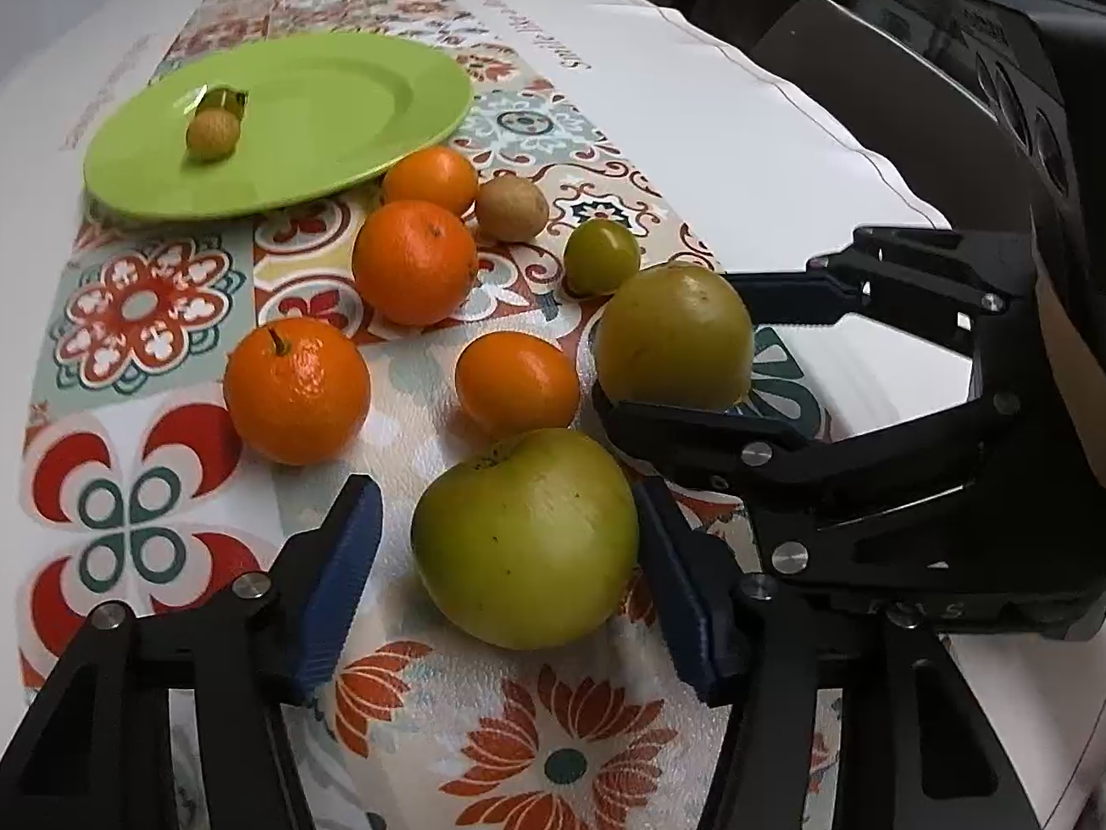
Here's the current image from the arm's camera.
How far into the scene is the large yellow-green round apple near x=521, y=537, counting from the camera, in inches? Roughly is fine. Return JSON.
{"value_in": 3}
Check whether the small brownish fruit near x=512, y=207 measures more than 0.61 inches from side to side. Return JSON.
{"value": true}
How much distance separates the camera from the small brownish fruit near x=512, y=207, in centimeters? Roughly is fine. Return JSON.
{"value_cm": 19}
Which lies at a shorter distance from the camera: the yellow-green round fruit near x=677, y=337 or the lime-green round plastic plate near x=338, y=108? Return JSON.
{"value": "yellow-green round fruit"}
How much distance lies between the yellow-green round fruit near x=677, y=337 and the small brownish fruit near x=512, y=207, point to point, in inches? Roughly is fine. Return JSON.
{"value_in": 3}
